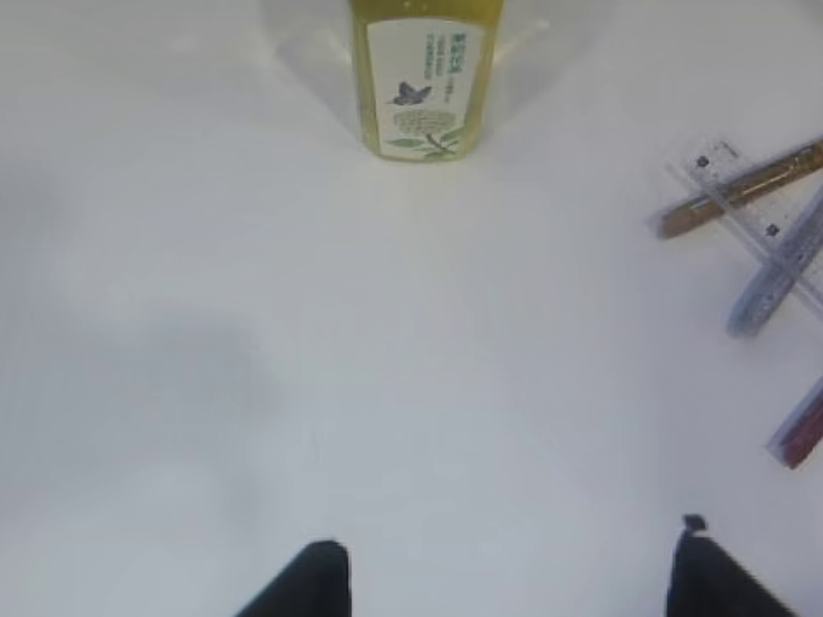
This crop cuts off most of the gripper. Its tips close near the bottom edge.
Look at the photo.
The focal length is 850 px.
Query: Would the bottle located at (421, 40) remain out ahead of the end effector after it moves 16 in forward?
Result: no
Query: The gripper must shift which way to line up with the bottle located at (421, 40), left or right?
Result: left
